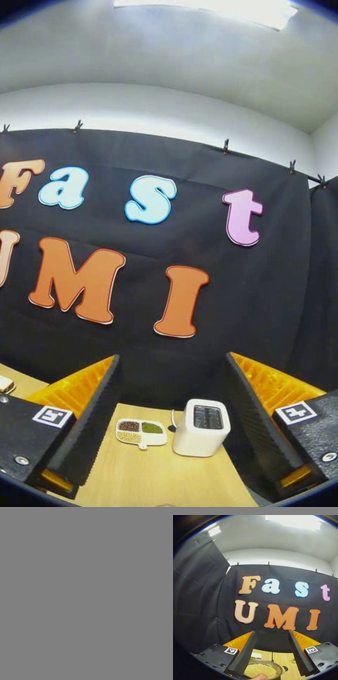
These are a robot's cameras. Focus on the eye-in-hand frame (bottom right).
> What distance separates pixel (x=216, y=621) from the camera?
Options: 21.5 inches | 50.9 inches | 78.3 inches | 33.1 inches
33.1 inches
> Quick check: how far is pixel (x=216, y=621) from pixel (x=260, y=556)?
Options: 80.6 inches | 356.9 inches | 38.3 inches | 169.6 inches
80.6 inches
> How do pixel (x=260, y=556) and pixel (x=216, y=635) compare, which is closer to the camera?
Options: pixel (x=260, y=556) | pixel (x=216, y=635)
pixel (x=216, y=635)
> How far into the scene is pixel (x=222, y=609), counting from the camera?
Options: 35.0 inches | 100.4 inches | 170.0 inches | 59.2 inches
35.0 inches
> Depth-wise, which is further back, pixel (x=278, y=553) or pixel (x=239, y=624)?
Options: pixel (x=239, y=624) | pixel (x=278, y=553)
pixel (x=278, y=553)
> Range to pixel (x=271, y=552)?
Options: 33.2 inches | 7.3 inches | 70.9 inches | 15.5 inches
70.9 inches
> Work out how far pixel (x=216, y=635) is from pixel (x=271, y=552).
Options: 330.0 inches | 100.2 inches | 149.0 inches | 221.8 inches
100.2 inches
